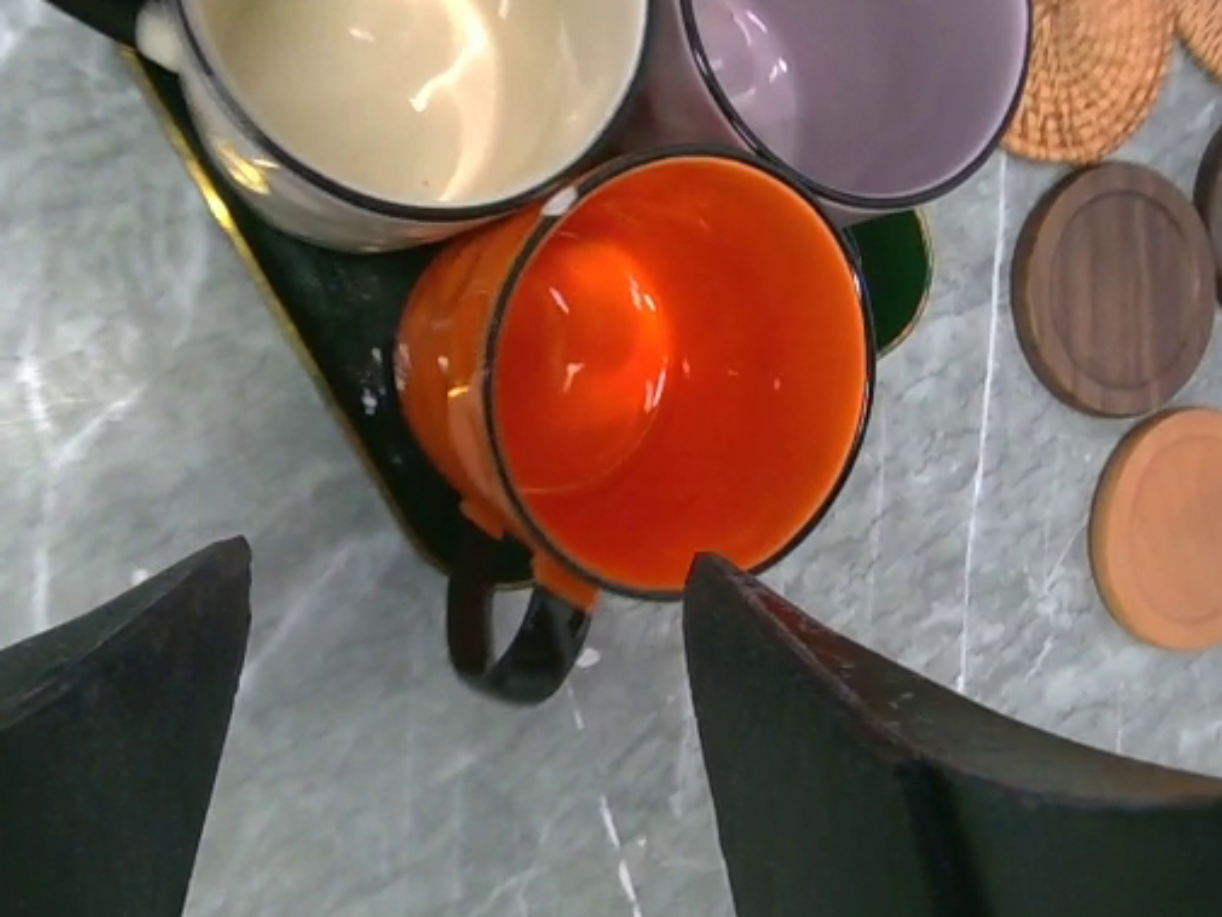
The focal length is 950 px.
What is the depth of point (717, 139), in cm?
19.3
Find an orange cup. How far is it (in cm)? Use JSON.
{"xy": [637, 359], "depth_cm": 26.1}
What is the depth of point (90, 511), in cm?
23.9
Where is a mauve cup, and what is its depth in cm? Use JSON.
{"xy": [840, 32], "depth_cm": 25.3}
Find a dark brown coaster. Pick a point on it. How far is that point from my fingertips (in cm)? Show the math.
Where the fingertips would meet: at (465, 569), depth ~ 14.9 cm
Dark brown coaster: at (1116, 267), depth ~ 32.9 cm
Ahead = object depth - fingertip depth = 32.9 - 14.9 = 18.0 cm
Right of the fingertips ~ 22.1 cm
Down from the fingertips ~ -8.4 cm
Straight-line distance = sqrt(ahead**2 + right**2 + down**2) = sqrt(18.0**2 + 22.1**2 + (-8.4)**2) = 29.7 cm
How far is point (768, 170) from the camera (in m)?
0.185
